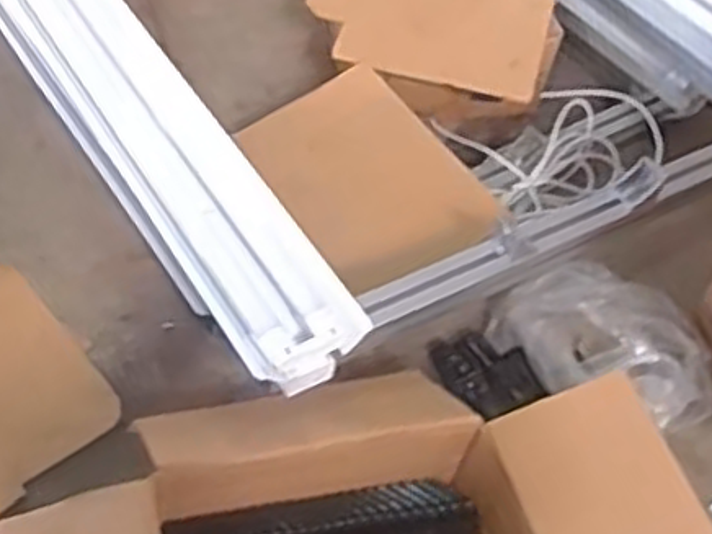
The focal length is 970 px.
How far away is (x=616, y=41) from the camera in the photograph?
55.65 inches

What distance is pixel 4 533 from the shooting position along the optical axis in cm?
80.3

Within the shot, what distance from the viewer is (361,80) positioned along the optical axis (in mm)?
1220

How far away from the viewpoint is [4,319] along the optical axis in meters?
1.052

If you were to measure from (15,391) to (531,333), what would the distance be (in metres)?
0.560

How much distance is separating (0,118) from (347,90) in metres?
0.461

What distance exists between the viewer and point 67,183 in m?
1.177

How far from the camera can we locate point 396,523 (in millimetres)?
939

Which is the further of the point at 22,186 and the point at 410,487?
the point at 22,186

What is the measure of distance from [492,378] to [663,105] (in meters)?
0.547

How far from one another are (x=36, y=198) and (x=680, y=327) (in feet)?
2.506

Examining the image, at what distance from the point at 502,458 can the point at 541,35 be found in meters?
0.630

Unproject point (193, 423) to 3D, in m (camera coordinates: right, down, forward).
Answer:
(-0.156, 0.148, 0.917)

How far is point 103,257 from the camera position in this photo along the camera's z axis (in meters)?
1.120

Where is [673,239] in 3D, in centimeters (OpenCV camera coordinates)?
(40.2, -3.8, 131.4)

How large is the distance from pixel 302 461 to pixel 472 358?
281 millimetres

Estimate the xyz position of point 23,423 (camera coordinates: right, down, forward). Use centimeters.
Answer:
(-34.6, 16.3, 98.1)

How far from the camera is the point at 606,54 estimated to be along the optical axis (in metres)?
1.433

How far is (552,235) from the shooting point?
1.069 metres
